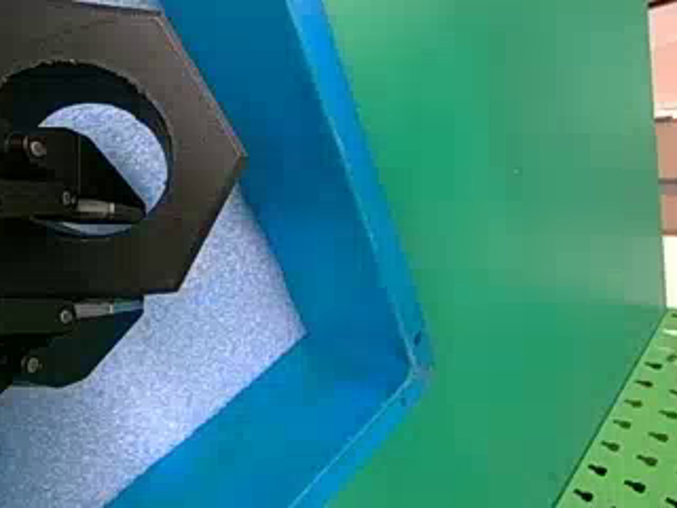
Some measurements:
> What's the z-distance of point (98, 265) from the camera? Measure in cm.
13.3 centimetres
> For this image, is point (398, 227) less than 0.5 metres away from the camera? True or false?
true
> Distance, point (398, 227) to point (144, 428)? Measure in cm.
23.7 centimetres
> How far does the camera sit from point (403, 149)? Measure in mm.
373 millimetres
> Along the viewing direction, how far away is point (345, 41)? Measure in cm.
32.2 centimetres
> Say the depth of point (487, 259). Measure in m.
0.475 metres
